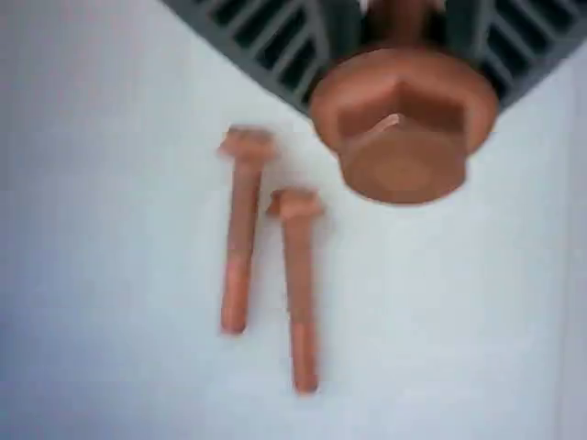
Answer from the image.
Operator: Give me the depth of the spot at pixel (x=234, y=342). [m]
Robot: ~0.275 metres
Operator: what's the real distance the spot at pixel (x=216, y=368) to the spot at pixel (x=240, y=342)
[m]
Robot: ~0.022 metres
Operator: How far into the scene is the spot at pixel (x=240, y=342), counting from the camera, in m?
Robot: ~0.275 metres
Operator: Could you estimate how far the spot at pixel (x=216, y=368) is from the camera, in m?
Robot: ~0.272 metres
